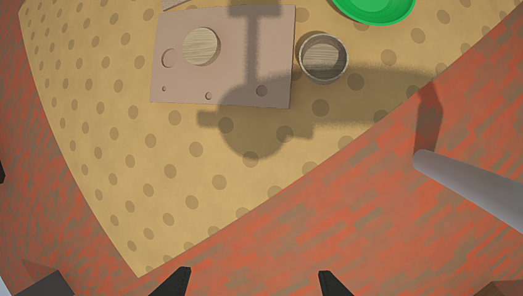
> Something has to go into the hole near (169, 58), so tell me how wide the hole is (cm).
3 cm.
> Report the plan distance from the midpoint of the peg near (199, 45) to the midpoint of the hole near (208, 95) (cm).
7 cm.
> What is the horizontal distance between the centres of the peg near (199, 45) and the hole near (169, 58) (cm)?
6 cm.
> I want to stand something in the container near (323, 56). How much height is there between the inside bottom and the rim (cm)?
4 cm.
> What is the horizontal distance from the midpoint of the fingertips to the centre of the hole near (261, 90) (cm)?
13 cm.
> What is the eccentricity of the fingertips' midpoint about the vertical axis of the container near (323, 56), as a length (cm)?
17 cm.
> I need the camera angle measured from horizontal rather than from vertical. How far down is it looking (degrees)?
76 degrees.
